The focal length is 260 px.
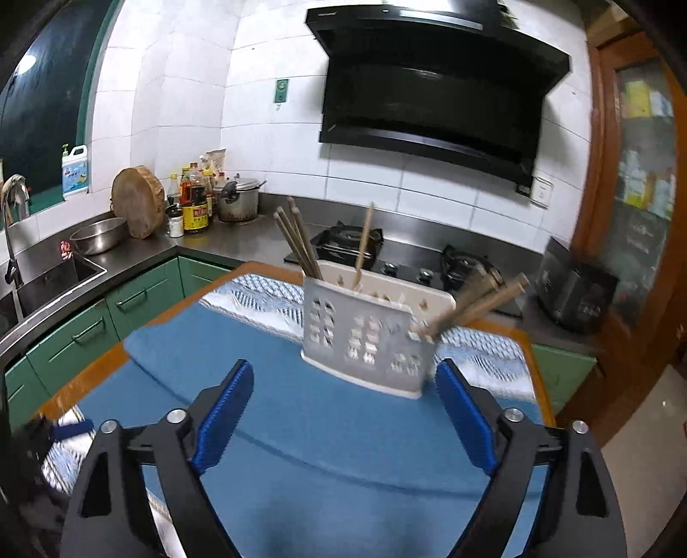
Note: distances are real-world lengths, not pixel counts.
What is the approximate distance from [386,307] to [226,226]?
38.33 inches

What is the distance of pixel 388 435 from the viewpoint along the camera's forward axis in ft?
0.956

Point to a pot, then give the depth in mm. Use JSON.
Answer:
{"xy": [236, 200], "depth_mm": 1014}

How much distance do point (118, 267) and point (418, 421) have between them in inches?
36.89

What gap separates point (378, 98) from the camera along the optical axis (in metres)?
0.812

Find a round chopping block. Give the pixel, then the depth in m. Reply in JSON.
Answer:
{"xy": [140, 202], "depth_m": 0.762}

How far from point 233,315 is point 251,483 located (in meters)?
0.323

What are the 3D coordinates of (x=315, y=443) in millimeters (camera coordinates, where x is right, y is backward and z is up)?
(-32, -272, -177)

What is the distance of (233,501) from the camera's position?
0.637 feet

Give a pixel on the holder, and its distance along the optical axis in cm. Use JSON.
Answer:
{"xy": [369, 339], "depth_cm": 32.8}

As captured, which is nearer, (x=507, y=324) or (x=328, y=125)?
(x=507, y=324)

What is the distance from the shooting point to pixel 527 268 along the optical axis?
3.173 ft

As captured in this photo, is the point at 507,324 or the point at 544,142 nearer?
the point at 507,324

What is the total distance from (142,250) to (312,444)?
0.929m

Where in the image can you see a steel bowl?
(99, 234)

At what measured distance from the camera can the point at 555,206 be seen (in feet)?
2.716

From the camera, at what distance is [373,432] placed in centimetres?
29.5

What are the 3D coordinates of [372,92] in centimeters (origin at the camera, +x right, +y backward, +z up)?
(11.4, -80.5, 77.3)

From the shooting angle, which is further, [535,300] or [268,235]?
[268,235]

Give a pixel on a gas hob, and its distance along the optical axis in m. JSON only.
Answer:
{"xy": [352, 243], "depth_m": 0.883}

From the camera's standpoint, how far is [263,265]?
0.722 meters

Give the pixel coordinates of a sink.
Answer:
[47,275]

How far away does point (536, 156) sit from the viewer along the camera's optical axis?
2.353ft
